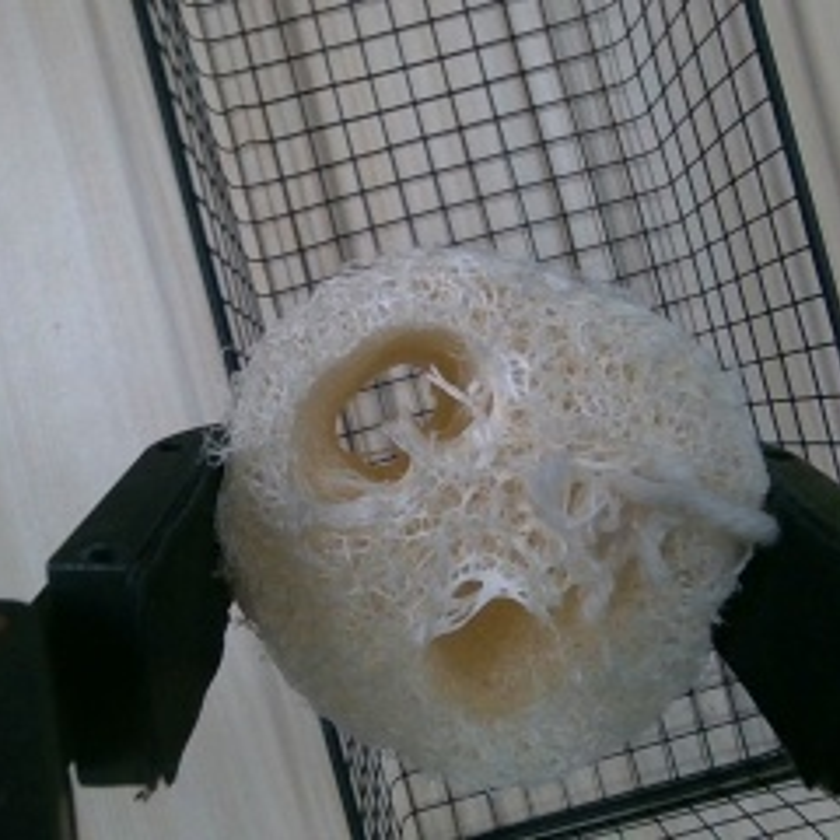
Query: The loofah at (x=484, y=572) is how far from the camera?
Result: The depth is 2.8 inches.
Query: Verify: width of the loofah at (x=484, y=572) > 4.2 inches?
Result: no
